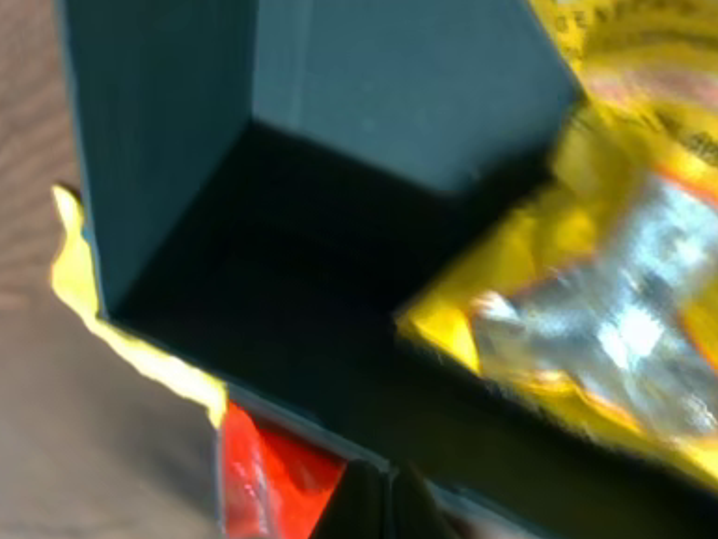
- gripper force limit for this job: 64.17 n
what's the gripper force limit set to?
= 64.17 n
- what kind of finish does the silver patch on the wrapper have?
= it's shiny and crinkled, with bright glints of light on it.
- What's the z-distance of the spot located at [661, 304] from the camera? (in cm)
= 12.9
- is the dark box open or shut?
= open
- How far into the scene is the point at [301, 368], counting from the camera? (in cm)
= 17.5
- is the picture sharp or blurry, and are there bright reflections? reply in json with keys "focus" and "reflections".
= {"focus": "blurry", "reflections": true}
